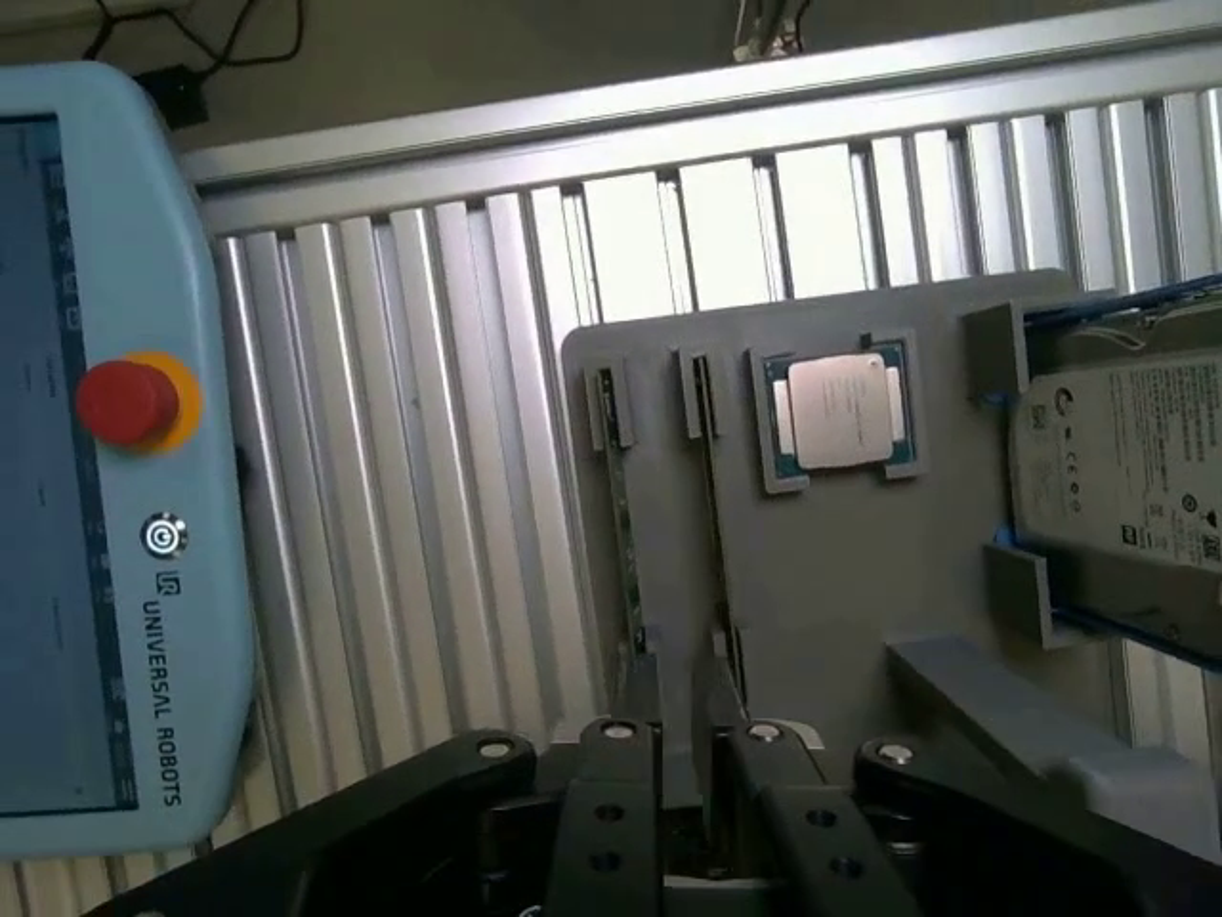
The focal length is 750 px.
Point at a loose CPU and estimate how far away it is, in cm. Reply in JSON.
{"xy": [841, 411], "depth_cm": 29.0}
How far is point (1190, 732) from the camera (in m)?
0.32
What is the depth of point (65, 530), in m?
0.28
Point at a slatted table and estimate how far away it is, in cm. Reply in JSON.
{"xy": [440, 480], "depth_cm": 31.8}
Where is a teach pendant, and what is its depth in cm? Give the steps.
Pixel: (98, 480)
Endpoints: (126, 77), (126, 851)
Span in pixels = 851 - 77 = 774 px
Actual span: about 29.1 cm
Distance from the camera = focal length * actual span / span in pixels = 750 * 29.1 / 774 = 28.2 cm
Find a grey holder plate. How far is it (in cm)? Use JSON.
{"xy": [821, 631], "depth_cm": 30.8}
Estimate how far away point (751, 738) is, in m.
0.11
